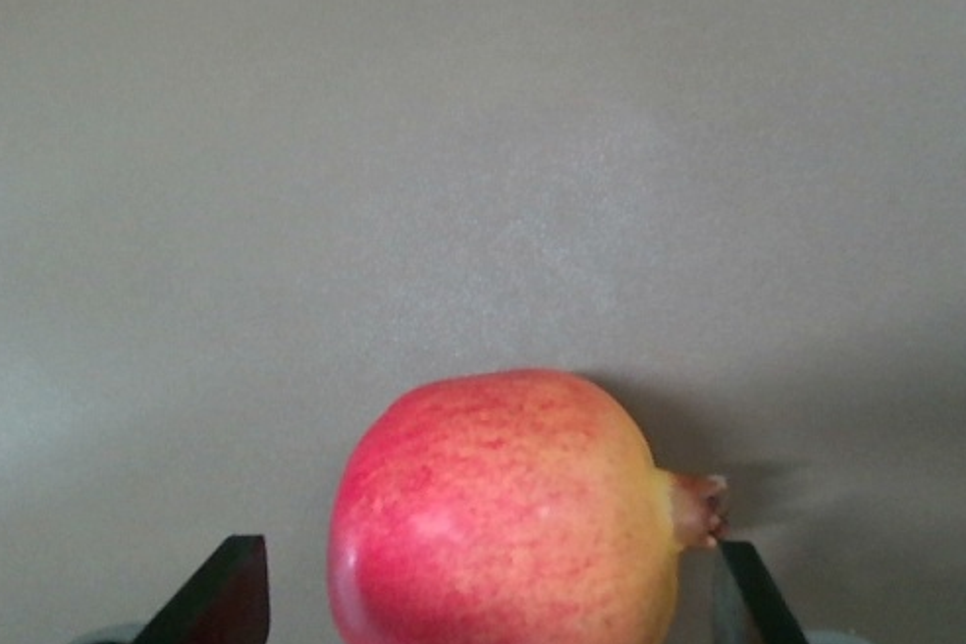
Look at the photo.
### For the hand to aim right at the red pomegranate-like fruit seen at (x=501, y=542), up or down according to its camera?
up

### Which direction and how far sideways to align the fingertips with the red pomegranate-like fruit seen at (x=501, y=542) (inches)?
right: 0.1 in

